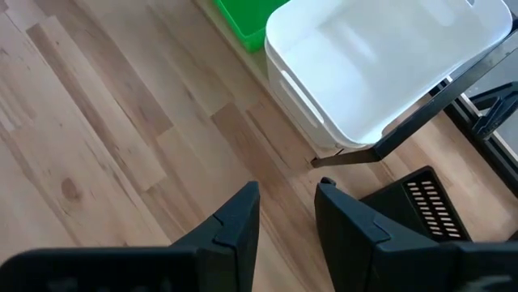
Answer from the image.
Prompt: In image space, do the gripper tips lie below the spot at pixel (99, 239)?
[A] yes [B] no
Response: B

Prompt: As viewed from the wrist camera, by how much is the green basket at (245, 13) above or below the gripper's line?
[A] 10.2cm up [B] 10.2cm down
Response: A

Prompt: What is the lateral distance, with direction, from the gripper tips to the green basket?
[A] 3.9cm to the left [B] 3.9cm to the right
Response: A

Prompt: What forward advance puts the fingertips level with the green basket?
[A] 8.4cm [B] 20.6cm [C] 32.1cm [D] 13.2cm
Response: C

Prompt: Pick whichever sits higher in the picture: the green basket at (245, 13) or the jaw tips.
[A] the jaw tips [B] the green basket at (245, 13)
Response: B

